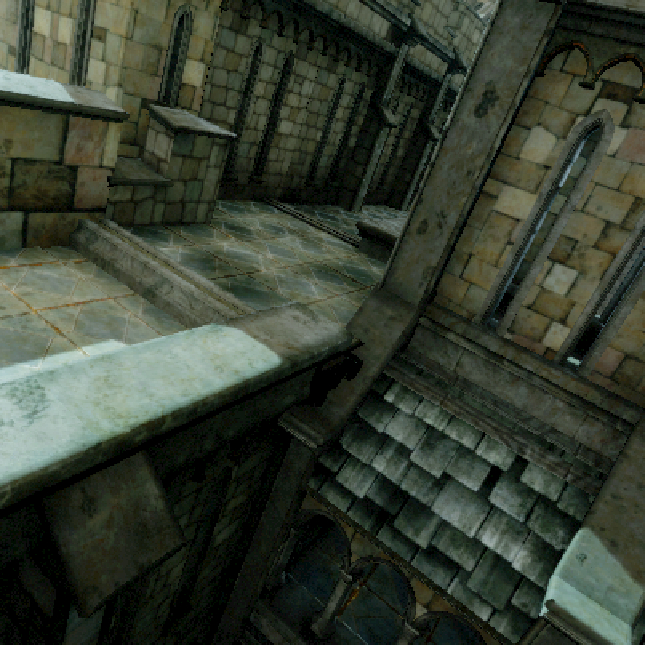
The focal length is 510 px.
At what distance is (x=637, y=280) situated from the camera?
5.54 metres

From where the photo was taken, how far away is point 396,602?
368 inches

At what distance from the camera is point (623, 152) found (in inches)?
213

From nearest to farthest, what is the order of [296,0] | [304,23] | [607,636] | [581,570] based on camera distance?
[607,636] → [581,570] → [296,0] → [304,23]

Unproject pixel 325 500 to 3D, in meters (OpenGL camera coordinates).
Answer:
(0.02, -2.22, -6.37)

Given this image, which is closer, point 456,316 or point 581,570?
point 581,570

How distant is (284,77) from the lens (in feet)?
34.1

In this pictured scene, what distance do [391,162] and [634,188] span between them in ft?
37.8

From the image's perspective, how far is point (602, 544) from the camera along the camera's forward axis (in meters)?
5.08

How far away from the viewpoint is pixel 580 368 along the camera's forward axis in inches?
235

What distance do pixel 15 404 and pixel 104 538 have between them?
38.0 inches

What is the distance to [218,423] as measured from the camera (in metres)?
4.32

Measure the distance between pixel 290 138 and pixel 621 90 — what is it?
7.37m

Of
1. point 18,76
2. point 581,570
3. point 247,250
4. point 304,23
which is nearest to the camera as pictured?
point 581,570

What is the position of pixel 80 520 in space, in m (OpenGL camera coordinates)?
(-1.42, -1.16, -2.89)

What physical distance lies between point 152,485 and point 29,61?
838 centimetres

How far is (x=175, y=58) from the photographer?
26.5 feet

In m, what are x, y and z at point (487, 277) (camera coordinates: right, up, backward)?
(1.94, 0.53, -6.27)

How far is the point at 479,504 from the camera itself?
5.97 meters

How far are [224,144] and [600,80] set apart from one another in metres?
5.13

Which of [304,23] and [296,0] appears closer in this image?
[296,0]

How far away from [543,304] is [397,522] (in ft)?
9.85
